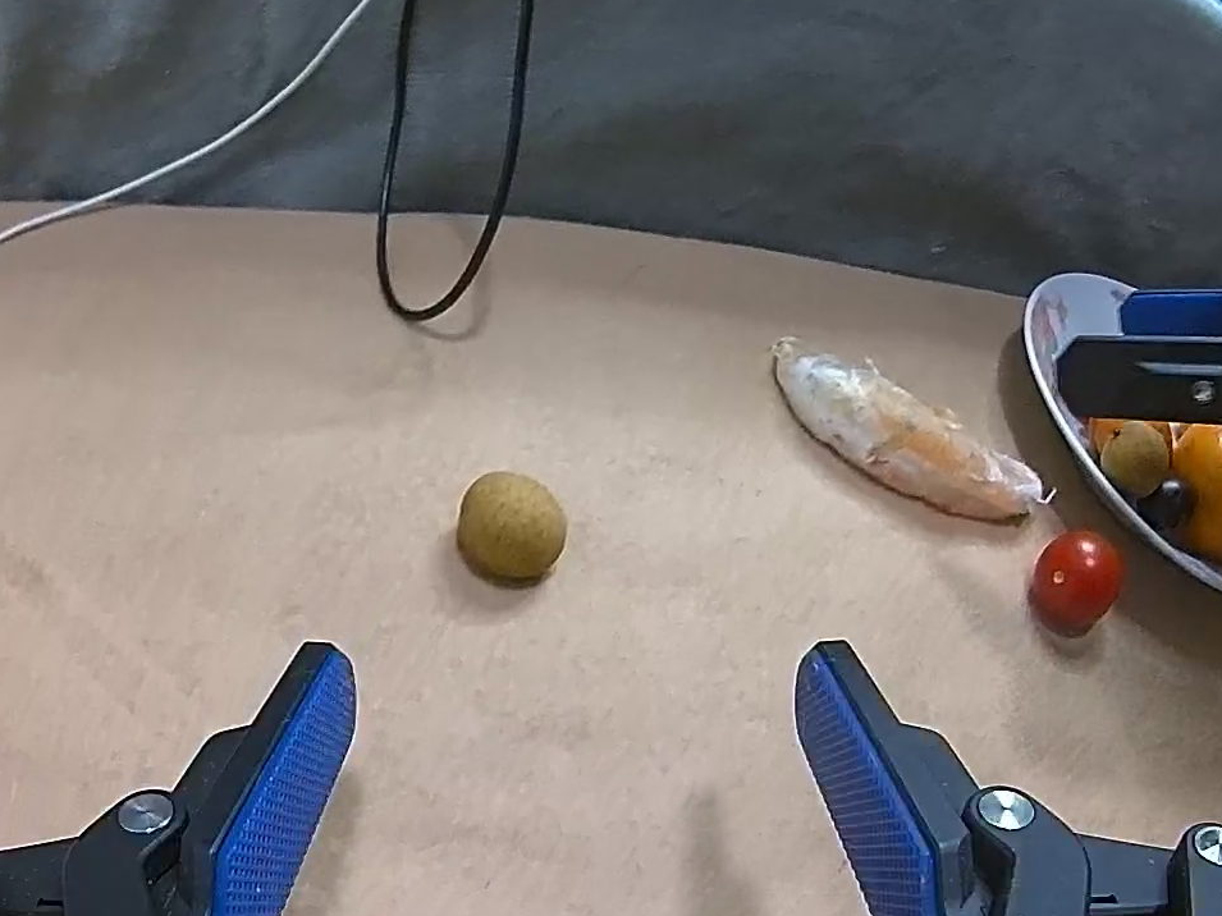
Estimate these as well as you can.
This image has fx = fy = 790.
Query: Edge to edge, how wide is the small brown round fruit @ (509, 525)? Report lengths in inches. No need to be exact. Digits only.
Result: 1
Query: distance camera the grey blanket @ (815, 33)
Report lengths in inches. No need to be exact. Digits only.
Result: 10
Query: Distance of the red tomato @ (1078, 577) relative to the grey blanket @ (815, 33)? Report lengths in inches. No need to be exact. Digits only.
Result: 8
